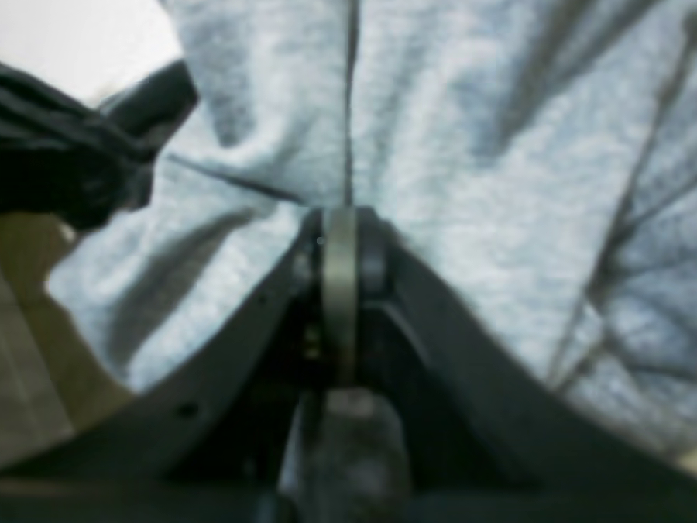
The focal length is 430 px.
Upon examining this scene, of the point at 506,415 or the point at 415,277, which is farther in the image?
the point at 415,277

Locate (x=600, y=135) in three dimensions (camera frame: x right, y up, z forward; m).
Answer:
(0.059, 0.030, 0.099)

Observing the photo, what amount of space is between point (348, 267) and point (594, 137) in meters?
0.07

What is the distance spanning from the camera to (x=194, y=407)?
58mm

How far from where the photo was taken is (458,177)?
10.8cm

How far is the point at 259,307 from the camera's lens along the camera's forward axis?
80mm

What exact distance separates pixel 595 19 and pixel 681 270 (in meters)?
0.06

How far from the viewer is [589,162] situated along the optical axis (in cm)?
9.8

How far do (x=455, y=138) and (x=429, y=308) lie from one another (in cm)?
5.0

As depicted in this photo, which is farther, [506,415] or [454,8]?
[454,8]

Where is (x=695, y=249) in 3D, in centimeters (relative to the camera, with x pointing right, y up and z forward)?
(7.7, 0.3, 9.3)

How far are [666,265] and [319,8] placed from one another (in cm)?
10.9

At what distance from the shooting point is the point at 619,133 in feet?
0.32

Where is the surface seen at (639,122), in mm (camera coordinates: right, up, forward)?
(67, 32, 97)

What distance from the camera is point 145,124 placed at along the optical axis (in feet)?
0.61

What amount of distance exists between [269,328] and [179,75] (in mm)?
147

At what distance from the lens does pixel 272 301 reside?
82mm

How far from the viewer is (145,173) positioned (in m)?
0.18

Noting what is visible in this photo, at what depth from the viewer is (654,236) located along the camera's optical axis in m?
0.10

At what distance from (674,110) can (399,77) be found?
6.6cm
